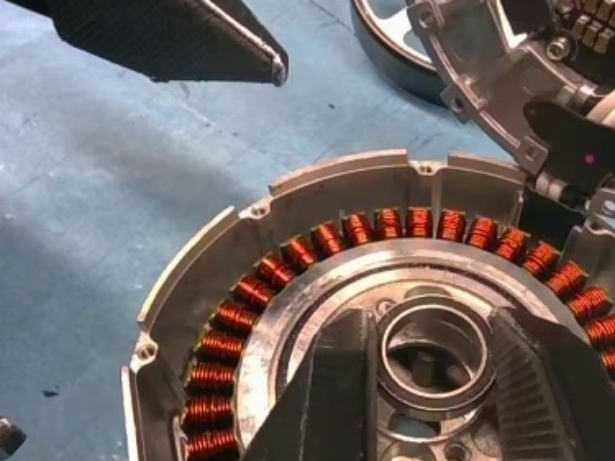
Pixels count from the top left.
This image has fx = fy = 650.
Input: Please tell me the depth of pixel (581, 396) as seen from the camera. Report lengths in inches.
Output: About 3 inches from the camera.
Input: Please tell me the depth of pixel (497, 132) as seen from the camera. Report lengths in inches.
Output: About 5 inches from the camera.
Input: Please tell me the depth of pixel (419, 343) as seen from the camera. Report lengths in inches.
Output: About 4 inches from the camera.
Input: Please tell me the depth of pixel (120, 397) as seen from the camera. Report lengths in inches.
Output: About 5 inches from the camera.
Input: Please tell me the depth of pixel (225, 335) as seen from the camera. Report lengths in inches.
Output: About 5 inches from the camera.
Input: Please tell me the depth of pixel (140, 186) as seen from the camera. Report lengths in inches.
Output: About 7 inches from the camera.
